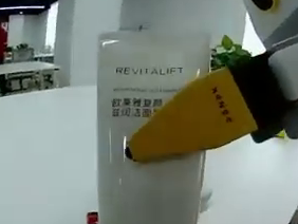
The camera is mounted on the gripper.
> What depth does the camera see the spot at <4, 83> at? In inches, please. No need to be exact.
Roughly 138 inches.
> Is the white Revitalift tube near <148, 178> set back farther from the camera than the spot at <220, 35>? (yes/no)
no
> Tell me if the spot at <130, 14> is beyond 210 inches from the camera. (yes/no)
no
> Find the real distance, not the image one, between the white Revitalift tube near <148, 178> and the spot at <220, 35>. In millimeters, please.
Roughly 2938 millimeters.
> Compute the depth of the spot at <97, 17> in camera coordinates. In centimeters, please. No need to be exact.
About 278 centimeters.
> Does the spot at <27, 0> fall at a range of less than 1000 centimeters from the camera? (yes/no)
yes
